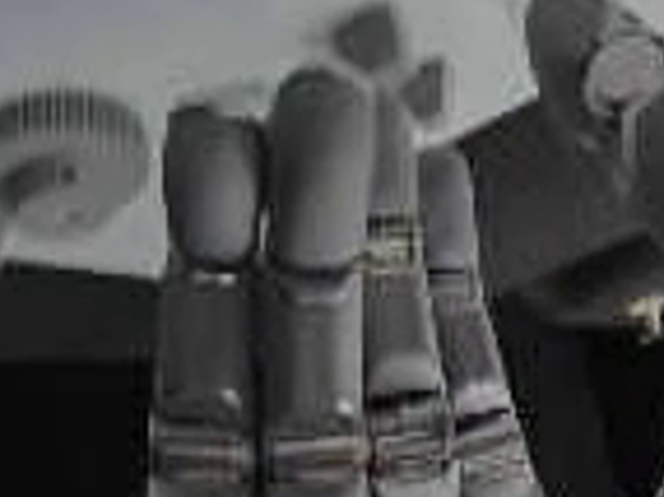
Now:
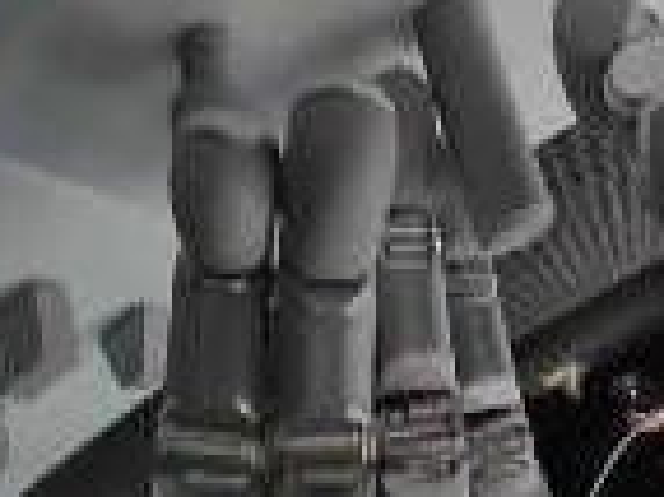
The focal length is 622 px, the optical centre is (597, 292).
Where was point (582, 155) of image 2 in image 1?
out of view
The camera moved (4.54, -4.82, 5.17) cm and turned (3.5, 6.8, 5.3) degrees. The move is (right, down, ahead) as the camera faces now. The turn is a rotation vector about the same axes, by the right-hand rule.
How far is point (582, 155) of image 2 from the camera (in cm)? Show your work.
Match in image 1: out of view, so can't triangulate
Estimated depth ≈ 27.3 cm
